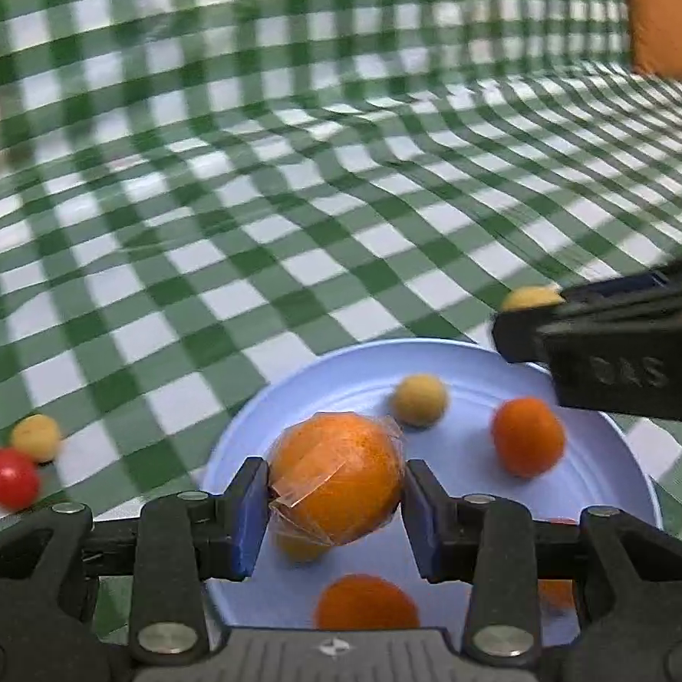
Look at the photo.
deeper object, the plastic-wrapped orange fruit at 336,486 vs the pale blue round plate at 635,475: the pale blue round plate
